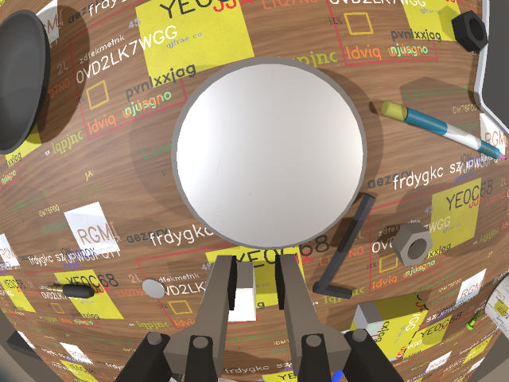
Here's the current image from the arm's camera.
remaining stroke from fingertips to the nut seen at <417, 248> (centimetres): 2.0
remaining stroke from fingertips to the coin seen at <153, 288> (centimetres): 2.6
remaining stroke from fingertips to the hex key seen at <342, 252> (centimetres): 1.9
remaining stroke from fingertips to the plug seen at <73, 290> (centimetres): 1.9
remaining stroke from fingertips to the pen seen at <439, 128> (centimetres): 1.4
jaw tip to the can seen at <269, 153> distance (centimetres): 5.9
